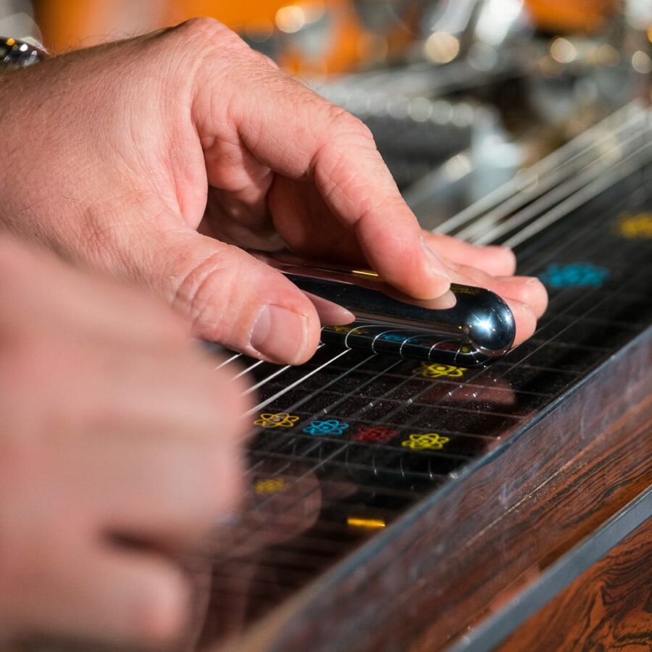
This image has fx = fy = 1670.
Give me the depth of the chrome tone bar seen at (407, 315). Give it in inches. 18.4 inches
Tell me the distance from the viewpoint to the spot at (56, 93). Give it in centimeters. 52.2 centimeters
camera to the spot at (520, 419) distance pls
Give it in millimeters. 441 millimeters
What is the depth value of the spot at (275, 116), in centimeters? 50.3 centimeters
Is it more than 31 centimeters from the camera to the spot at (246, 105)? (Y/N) Y
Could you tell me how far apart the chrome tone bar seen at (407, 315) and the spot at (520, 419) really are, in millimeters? 48 millimeters
